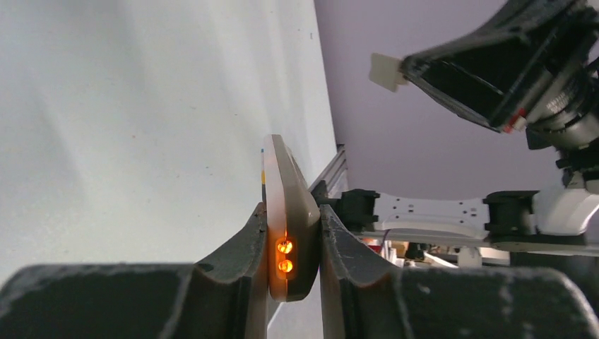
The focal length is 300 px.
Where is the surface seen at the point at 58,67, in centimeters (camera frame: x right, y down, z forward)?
(-18.9, -8.0, 23.4)

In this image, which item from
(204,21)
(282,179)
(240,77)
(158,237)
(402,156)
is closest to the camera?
(282,179)

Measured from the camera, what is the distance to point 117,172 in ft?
0.91

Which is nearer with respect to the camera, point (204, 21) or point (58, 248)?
point (58, 248)

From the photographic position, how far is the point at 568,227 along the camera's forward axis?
16.99 inches

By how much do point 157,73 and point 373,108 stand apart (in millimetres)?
634

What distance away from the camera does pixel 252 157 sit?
0.48 m

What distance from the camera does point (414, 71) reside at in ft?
0.71

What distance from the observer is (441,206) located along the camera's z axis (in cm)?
55.3

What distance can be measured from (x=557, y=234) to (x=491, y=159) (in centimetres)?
36.8

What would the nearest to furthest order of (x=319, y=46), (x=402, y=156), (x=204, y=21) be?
(x=204, y=21) < (x=319, y=46) < (x=402, y=156)

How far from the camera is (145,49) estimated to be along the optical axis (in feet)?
1.00

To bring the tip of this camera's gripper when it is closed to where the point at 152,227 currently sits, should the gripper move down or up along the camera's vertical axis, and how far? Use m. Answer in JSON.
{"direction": "down", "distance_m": 0.040}

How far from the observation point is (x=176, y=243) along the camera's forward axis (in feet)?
1.10

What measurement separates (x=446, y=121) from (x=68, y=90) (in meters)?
0.79

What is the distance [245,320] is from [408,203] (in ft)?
1.82

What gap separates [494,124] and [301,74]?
49.0 cm

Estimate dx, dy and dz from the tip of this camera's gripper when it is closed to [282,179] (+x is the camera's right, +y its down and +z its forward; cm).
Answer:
(-0.6, -1.5, -2.8)

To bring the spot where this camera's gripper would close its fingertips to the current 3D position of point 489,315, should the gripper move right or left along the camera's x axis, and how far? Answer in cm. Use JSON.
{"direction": "right", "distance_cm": 2.1}

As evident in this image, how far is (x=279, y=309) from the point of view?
54.3 centimetres

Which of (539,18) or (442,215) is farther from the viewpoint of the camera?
(442,215)

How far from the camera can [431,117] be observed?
0.80 metres

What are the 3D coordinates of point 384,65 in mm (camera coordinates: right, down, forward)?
(63, -80, 231)

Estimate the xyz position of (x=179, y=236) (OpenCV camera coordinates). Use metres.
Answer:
(-0.138, 0.076, 0.342)

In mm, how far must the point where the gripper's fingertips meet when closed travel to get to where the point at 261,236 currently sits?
49

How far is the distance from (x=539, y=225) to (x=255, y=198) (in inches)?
17.48

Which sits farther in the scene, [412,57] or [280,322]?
[280,322]
